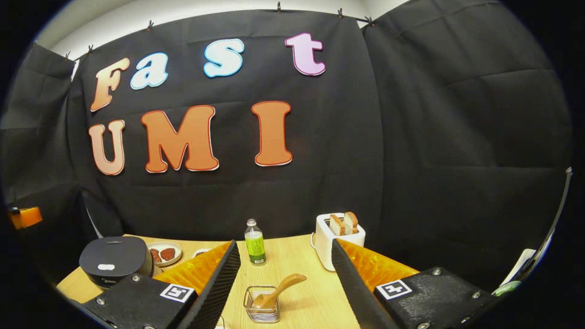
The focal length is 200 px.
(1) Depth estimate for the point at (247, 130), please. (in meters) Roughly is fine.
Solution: 0.78 m
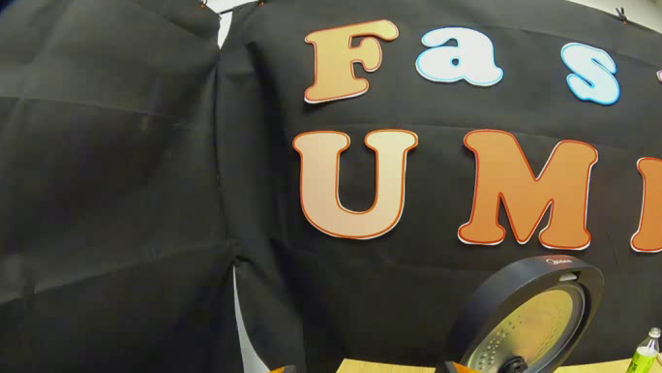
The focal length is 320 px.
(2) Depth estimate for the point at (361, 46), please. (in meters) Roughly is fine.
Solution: 0.82 m
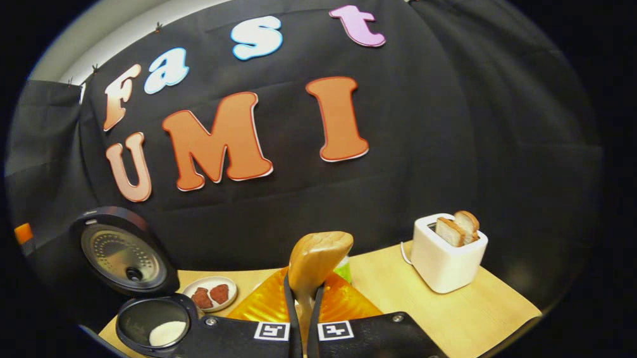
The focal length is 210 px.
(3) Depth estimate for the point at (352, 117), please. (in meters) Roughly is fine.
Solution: 0.61 m
